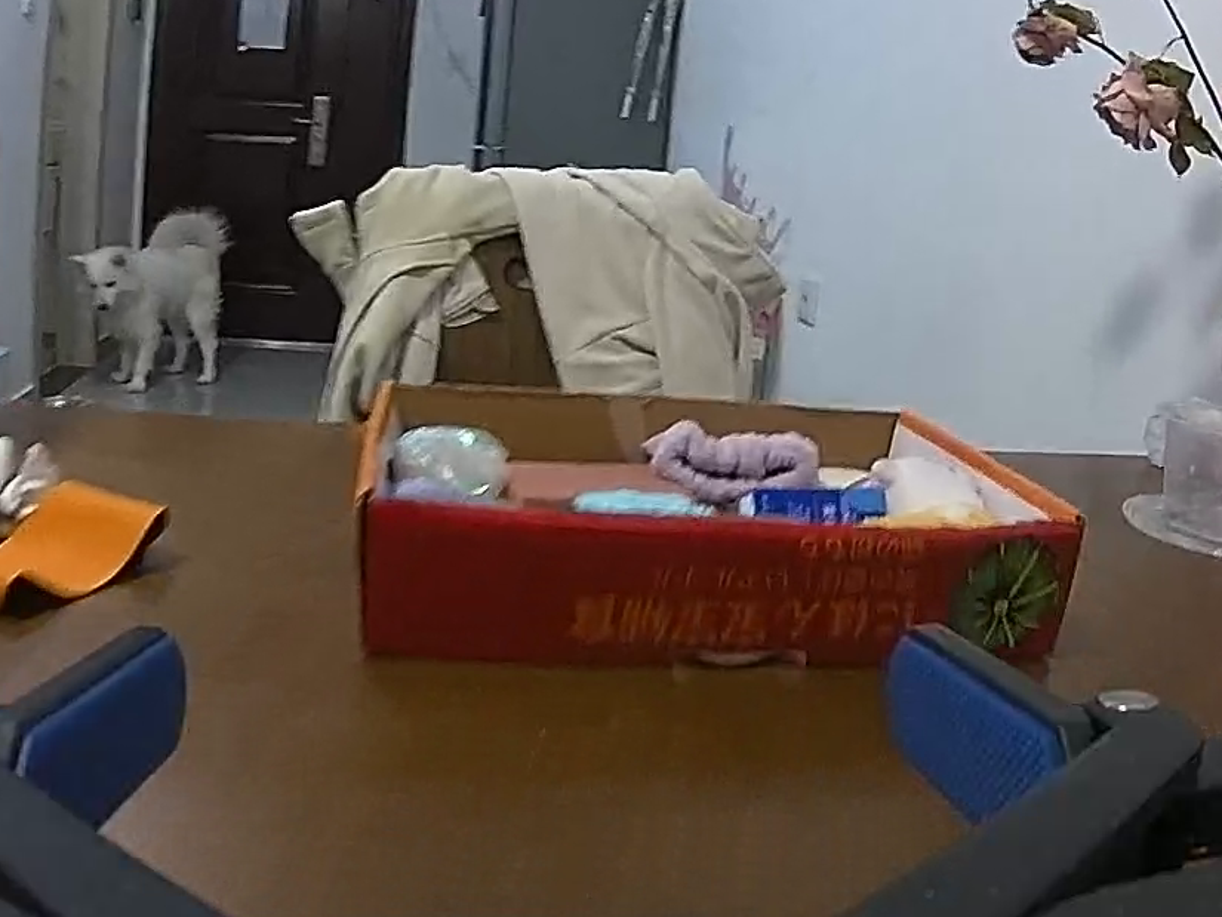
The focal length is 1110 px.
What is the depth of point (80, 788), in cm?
10.7
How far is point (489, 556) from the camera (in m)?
0.434
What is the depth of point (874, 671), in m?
0.458
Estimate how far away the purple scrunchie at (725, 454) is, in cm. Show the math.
Real span ≈ 10.1 cm
Edge pixels: (645, 455), (819, 475)
Span in the image = √((819 - 645)² + (475 - 455)²) = 175 px
Depth = focal length × real span / span in the image = 1110 × 10.1 / 175 = 64.1 cm
